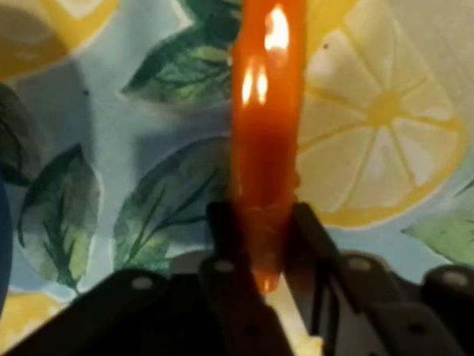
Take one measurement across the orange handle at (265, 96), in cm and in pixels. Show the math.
Physical size ≈ 1.8 cm
Edge pixels: (231, 96), (302, 98)
Size in the image = √((302 - 231)² + (98 - 96)²) = 71 px
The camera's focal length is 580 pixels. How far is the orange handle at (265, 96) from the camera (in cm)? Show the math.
Depth = focal length × physical size / size in the image = 580 × 1.8 / 71 = 14.7 cm
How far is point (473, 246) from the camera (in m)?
0.181
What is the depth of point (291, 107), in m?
0.148
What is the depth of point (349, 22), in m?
0.151
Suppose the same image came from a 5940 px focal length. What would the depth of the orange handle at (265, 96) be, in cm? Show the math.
Depth = focal length × physical size / size in the image = 5940 × 1.8 / 71 = 150.6 cm
